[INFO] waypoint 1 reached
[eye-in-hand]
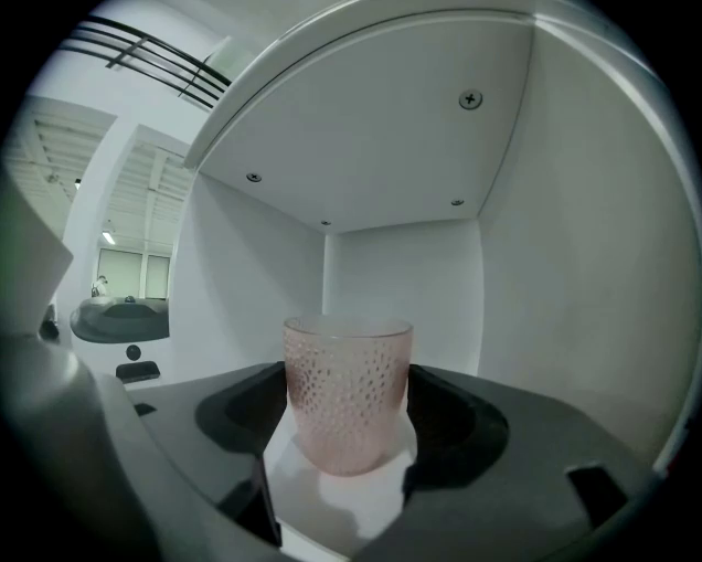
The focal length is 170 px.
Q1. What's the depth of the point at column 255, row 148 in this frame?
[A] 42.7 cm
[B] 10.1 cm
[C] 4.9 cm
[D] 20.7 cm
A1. [B]

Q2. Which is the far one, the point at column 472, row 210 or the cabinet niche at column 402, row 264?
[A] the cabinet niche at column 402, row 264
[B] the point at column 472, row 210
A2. [A]

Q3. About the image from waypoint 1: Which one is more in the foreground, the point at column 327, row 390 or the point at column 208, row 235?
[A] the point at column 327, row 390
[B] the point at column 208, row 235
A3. [A]

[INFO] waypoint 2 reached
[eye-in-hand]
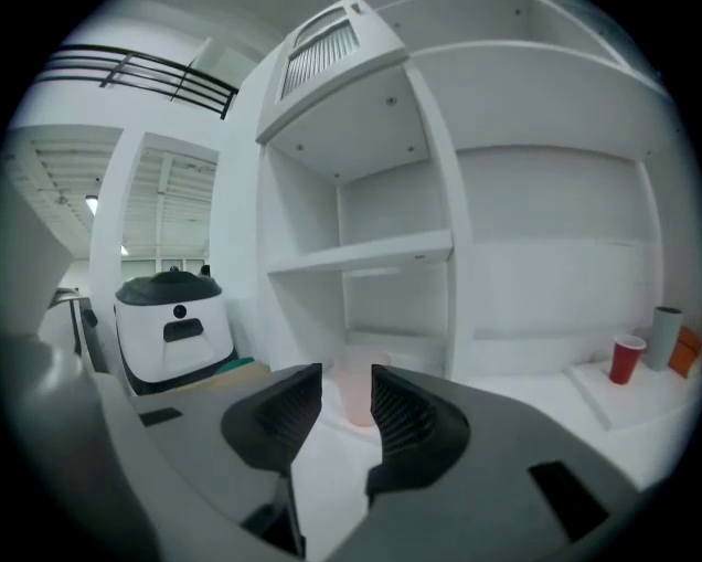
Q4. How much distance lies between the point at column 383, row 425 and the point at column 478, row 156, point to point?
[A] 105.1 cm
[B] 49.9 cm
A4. [B]

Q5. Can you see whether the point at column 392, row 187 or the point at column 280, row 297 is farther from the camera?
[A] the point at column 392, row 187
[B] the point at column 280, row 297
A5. [A]

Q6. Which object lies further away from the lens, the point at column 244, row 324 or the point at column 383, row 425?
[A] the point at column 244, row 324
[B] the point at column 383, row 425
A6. [A]

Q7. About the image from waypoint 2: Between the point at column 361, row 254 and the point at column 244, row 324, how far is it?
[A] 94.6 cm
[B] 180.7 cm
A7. [A]

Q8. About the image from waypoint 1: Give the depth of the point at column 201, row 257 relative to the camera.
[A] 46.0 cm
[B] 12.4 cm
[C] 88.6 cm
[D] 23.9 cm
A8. [B]

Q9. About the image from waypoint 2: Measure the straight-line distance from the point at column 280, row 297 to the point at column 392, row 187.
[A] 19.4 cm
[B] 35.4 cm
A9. [B]

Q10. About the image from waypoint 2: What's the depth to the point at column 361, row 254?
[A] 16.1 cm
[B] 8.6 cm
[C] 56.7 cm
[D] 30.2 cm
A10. [A]

